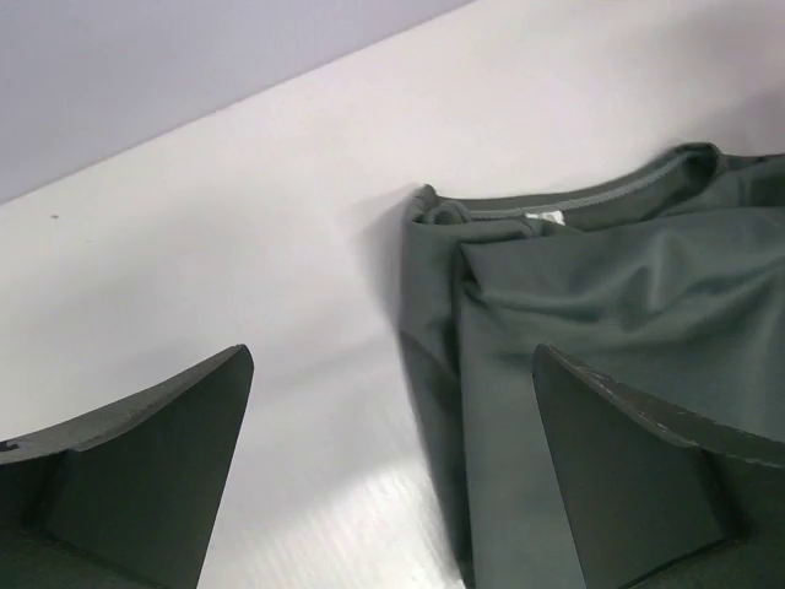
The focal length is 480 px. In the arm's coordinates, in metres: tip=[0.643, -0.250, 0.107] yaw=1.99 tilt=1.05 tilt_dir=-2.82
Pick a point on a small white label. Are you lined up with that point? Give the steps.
Small white label: at (552, 215)
Where the gripper would land if lowered straight down: (357, 375)
Offset right in the picture ≈ 0.097 m
Offset up in the picture ≈ 0.080 m
Picture right, in the arm's axes = (cos(yaw), sin(yaw)) = (cos(1.99), sin(1.99)) = (-0.407, 0.913)
Picture up, in the arm's axes = (-sin(yaw), cos(yaw)) = (-0.913, -0.407)
Move = offset right × picture right + offset up × picture up = 0.097 × (-0.407, 0.913) + 0.080 × (-0.913, -0.407) = (-0.113, 0.056) m
New position = tip + move = (0.643, -0.250) + (-0.113, 0.056) = (0.530, -0.194) m
Distance to move = √((-0.113)² + 0.056²) = 0.126 m
Lined up (within 0.02 m)? 0.126 ≥ 0.02, so no
